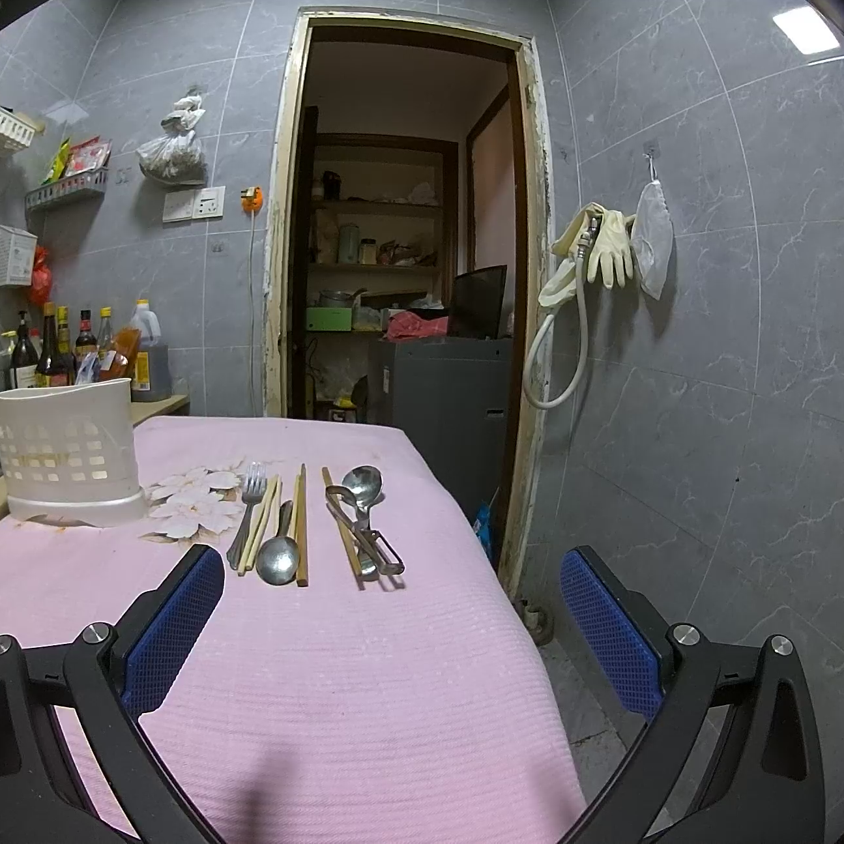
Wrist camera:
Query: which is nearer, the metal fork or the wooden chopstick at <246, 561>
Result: The wooden chopstick.
